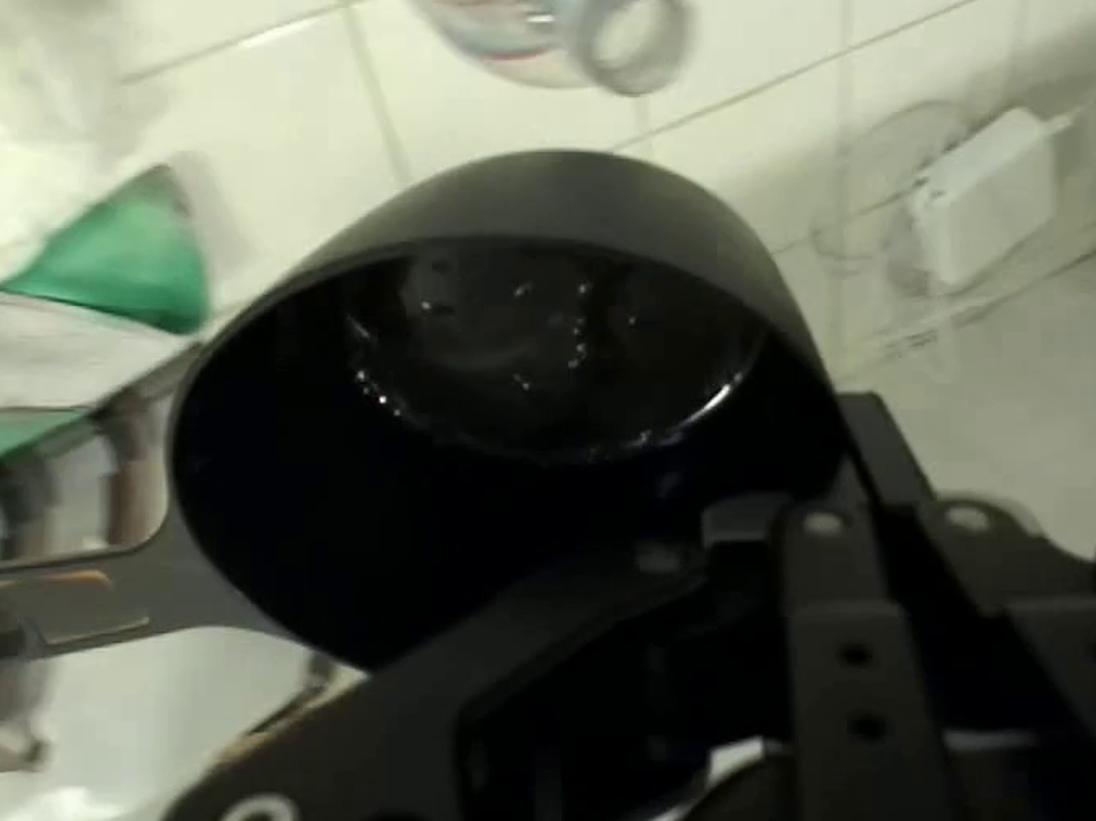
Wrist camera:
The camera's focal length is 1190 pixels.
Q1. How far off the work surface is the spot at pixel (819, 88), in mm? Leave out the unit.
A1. 0

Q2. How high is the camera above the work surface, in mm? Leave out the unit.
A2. 389

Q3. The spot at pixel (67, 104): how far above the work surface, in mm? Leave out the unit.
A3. 31

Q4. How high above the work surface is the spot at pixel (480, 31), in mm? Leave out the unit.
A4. 151

